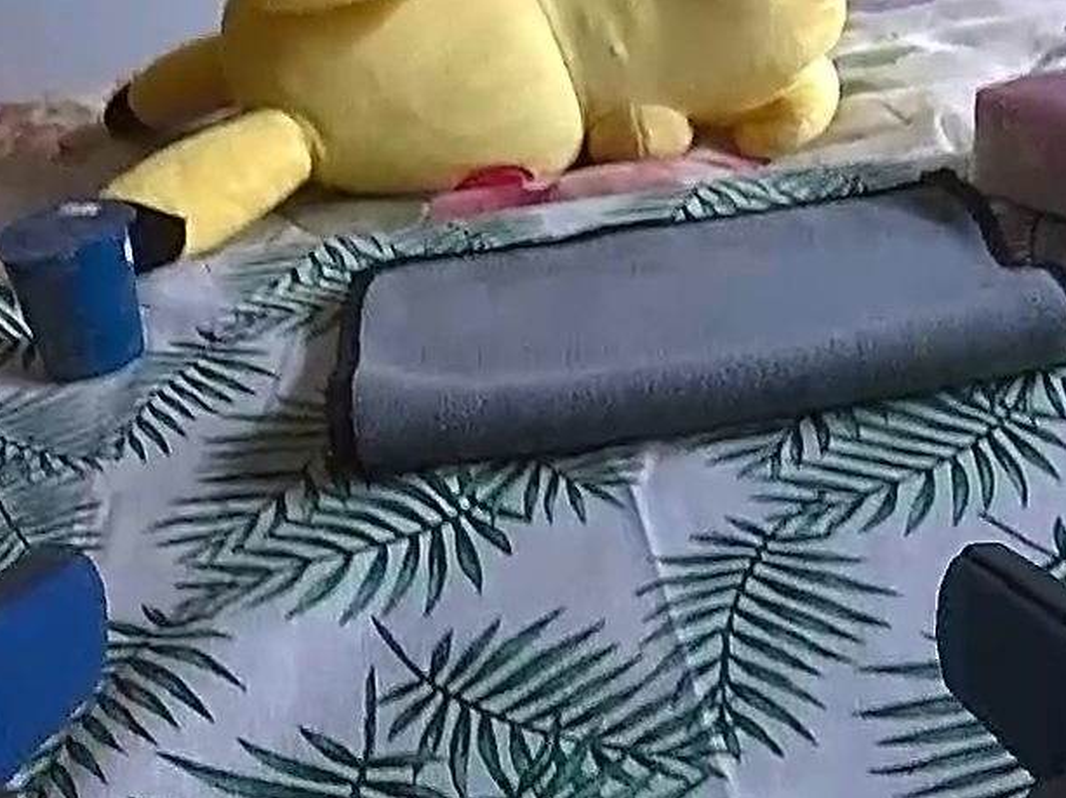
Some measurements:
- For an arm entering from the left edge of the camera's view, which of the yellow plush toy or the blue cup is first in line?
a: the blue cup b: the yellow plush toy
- a: the blue cup
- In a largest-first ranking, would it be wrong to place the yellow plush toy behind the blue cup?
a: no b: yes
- b: yes
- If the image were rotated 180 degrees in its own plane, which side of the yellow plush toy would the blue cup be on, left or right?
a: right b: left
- a: right
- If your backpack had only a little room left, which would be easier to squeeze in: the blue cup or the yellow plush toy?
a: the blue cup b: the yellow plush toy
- a: the blue cup
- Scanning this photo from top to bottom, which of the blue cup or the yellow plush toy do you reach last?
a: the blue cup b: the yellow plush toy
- a: the blue cup
